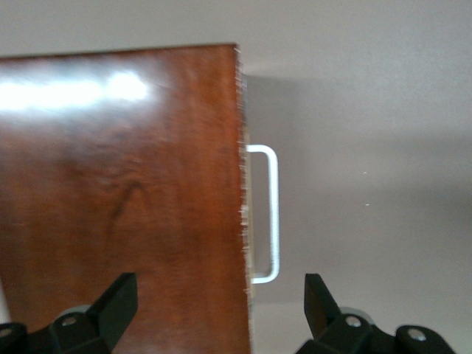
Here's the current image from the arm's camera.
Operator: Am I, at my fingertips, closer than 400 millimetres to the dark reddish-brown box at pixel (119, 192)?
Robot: Yes
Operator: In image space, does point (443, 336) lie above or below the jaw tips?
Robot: Below
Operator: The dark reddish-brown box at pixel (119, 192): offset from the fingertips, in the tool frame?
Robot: Left 100 millimetres; up 42 millimetres; forward 104 millimetres
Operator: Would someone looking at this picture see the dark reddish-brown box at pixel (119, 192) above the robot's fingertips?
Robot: Yes
